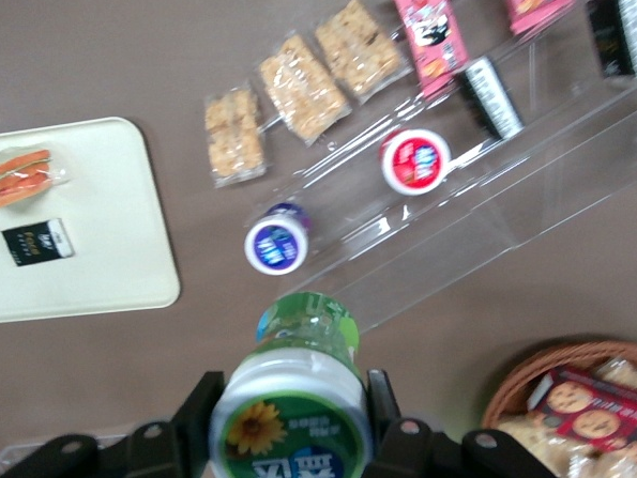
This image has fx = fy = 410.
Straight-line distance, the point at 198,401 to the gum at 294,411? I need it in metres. 0.029
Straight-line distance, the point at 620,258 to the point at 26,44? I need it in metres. 0.808
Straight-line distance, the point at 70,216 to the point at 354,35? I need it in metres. 0.447
